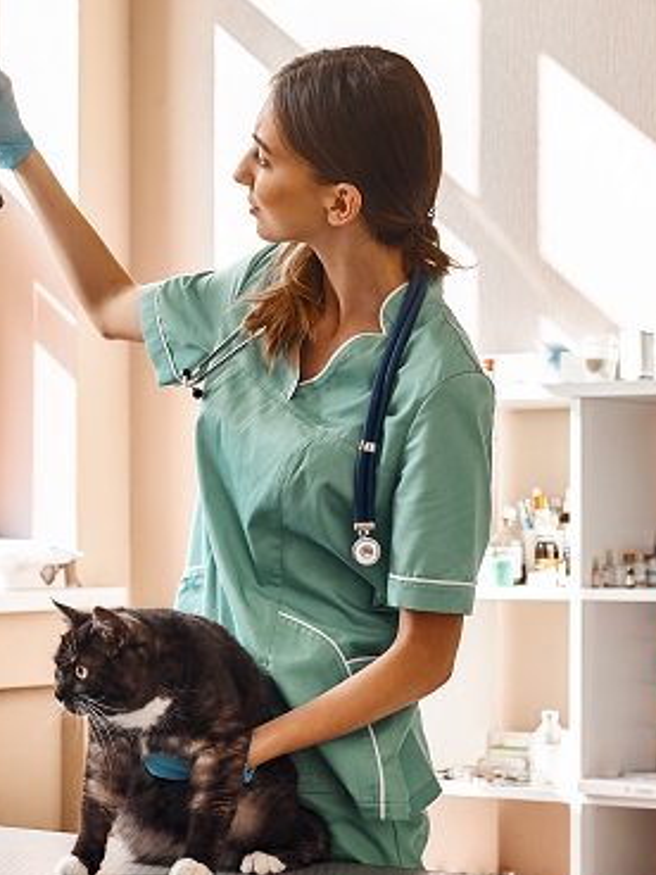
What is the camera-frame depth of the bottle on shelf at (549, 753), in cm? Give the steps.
Edge pixels: (548, 709), (544, 788)
Real size across the view ≈ 15.0 cm
Size in pixels = √((548 − 544)² + (788 − 709)²) = 79 px
Focal length ≈ 2090 px
Distance = focal length × real size ÷ size in pixels = 2090 × 15.0 ÷ 79 = 396.8 cm
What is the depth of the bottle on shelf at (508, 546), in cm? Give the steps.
Edge pixels: (506, 505), (505, 587)
Real size across the view ≈ 15.9 cm
Size in pixels = √((506 − 505)² + (587 − 505)²) = 82 px
Distance = focal length × real size ÷ size in pixels = 2090 × 15.9 ÷ 82 = 405.3 cm
